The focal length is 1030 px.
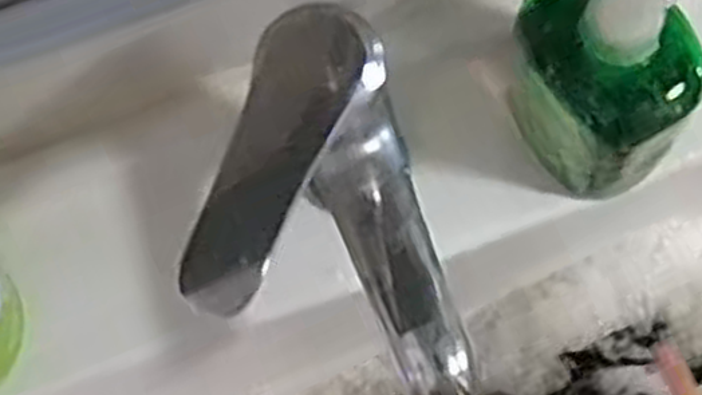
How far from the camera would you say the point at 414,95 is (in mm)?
519

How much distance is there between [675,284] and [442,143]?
0.565 ft

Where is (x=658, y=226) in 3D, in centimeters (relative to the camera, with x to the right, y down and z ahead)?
(18.0, 1.7, 59.1)

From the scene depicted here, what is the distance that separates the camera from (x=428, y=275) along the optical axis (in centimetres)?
38.9

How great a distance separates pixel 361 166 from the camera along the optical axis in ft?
1.330

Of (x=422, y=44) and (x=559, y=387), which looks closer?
(x=422, y=44)

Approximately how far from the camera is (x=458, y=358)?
37.9 centimetres

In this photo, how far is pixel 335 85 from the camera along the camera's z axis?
35.5 centimetres

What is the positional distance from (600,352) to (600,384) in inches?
1.03

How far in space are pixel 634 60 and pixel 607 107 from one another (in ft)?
0.108

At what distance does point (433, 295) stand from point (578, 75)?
0.112m

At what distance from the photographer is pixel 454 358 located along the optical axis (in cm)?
37.8

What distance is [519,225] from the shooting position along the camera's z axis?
0.500m

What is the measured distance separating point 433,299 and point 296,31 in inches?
4.39

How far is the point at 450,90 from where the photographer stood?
521 millimetres

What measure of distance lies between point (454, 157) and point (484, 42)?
6.1 cm

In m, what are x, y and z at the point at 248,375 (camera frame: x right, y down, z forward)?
(-0.059, 0.104, 0.611)

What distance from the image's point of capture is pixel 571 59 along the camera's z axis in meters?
0.417

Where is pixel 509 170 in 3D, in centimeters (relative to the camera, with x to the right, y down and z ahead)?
(8.1, -1.4, 51.5)
